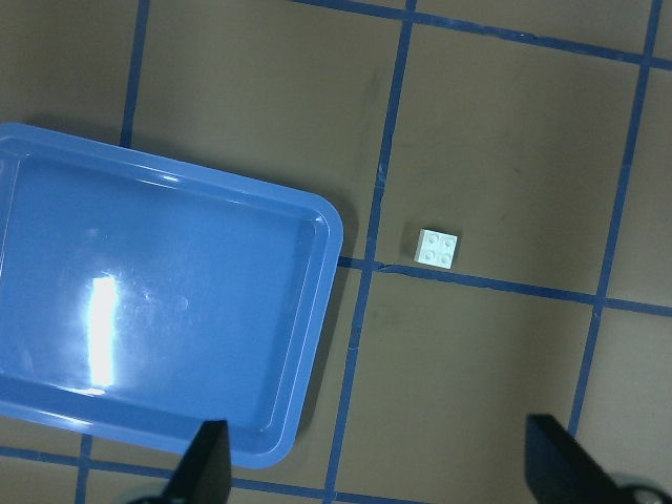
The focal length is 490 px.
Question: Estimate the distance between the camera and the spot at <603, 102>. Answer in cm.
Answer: 47.4 centimetres

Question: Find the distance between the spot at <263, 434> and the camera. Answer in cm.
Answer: 48.2 centimetres

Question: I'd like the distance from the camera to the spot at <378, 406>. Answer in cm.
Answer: 49.3 centimetres

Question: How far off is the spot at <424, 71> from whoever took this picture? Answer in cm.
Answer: 46.5 centimetres

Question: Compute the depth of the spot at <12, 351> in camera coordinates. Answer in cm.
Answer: 47.3 centimetres

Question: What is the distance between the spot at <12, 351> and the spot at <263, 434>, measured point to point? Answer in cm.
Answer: 25.7 centimetres

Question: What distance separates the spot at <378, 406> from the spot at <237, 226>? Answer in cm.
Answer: 22.9 centimetres

